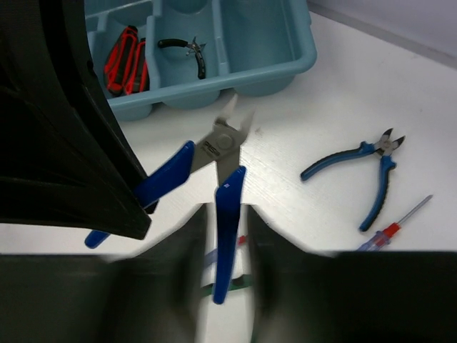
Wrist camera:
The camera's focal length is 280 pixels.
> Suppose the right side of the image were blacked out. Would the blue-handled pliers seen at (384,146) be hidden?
yes
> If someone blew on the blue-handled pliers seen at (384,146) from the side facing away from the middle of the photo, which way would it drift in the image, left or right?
left
